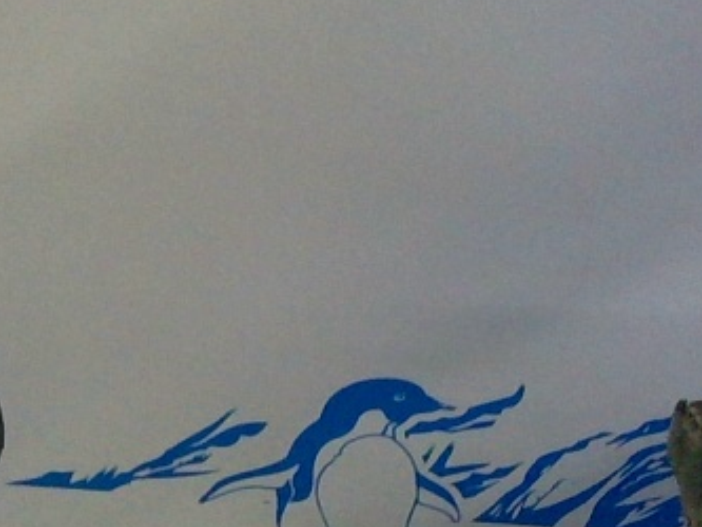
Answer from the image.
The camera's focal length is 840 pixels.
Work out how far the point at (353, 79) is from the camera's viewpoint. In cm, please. 24.9
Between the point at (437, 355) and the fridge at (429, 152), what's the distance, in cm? 7.9
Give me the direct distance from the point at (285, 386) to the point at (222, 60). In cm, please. 12.7
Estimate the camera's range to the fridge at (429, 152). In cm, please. 26.2
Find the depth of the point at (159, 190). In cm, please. 26.8
